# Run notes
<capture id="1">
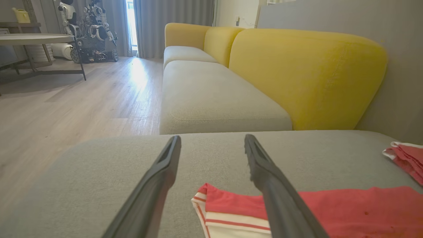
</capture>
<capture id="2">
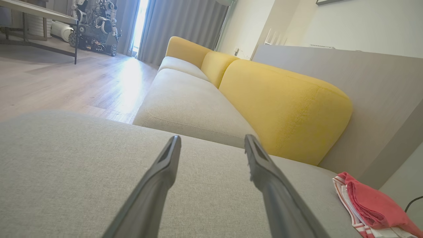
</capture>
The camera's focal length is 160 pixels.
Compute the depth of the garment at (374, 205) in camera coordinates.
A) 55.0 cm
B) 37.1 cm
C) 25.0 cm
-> B
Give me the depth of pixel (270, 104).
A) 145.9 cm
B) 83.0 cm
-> B
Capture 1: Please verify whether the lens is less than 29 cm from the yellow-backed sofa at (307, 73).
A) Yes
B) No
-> B
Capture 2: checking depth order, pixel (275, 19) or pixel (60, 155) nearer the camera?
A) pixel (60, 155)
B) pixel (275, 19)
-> A
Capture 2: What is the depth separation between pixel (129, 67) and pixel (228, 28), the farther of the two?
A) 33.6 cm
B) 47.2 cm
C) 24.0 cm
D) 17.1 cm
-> B
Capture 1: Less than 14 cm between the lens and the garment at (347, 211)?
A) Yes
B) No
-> B
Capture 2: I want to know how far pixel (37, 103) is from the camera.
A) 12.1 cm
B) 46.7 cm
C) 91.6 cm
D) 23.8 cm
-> C
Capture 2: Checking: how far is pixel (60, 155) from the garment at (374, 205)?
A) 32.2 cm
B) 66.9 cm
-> B
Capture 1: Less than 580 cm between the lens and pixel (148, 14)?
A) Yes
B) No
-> A
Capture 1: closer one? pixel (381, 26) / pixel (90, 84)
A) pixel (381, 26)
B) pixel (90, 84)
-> A
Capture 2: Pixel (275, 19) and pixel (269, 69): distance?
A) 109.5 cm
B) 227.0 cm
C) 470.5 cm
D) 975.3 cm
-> A
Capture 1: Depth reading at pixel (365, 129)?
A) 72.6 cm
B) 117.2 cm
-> A
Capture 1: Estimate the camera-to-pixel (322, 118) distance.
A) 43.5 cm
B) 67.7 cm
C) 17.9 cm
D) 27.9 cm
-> B
